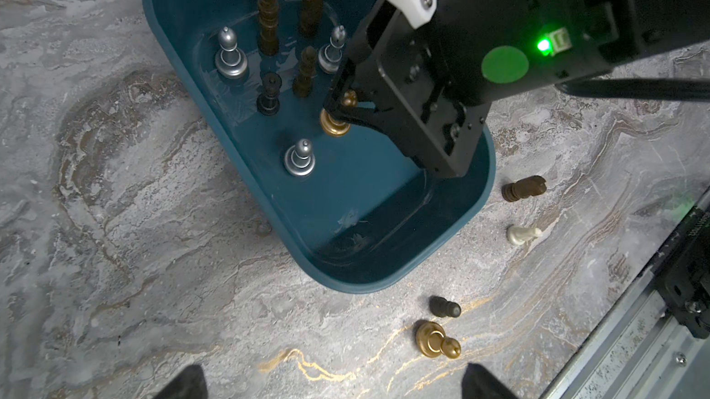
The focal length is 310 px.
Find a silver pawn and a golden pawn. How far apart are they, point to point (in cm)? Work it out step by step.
Silver pawn: pixel (230, 57), depth ~ 23.5 cm
Golden pawn: pixel (433, 341), depth ~ 23.7 cm
Offset across the image ~ 25.8 cm
Depth offset = 23.7 - 23.5 = 0.2 cm
Distance = sqrt(offset across the image**2 + depth offset**2) = sqrt(25.8**2 + 0.2**2) = 25.8 cm
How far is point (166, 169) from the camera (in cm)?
22.7
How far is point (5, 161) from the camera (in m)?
0.205
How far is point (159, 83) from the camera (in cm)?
23.7
